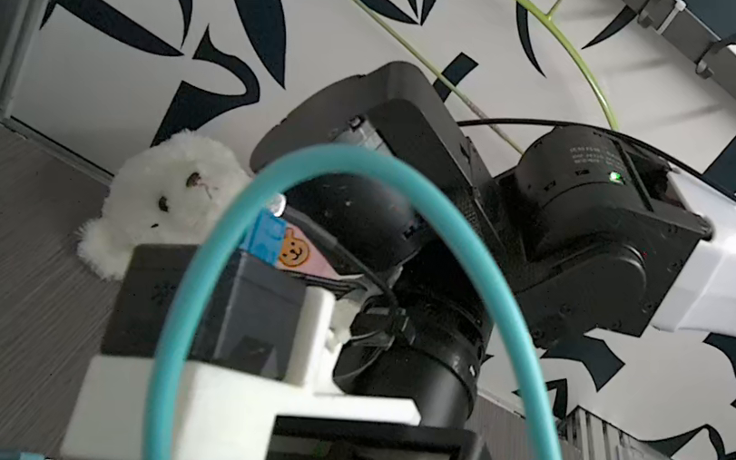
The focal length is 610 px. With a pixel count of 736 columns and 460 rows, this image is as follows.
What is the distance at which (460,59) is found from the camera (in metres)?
0.630

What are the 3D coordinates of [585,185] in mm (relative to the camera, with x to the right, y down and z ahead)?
(87, -17, 231)

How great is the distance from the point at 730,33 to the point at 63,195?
654mm

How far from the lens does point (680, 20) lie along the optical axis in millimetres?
527

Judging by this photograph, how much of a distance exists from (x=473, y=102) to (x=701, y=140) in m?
0.254

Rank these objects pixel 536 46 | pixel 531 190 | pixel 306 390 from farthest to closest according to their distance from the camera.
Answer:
pixel 536 46
pixel 531 190
pixel 306 390

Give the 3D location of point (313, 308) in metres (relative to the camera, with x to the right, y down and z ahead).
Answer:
(-0.012, 0.020, 0.180)

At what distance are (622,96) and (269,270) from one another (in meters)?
0.540

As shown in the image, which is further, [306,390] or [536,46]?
[536,46]

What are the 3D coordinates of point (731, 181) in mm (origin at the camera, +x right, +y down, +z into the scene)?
(408, -52, 607)

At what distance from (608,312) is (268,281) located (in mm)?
134

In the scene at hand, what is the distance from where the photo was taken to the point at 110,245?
62.5 cm

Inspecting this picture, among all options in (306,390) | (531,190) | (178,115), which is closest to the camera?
(306,390)

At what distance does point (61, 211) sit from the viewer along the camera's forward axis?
0.658m

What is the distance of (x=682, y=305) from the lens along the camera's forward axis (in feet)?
0.794

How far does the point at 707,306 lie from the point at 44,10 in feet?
2.237

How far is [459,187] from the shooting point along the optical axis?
23.2 cm

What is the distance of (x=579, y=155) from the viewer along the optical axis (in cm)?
24.8

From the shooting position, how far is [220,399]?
0.151 metres

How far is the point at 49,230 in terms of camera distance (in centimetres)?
63.7

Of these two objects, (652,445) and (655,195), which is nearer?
(655,195)

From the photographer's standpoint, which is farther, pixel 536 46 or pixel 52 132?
pixel 52 132

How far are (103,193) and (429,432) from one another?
1.889 feet
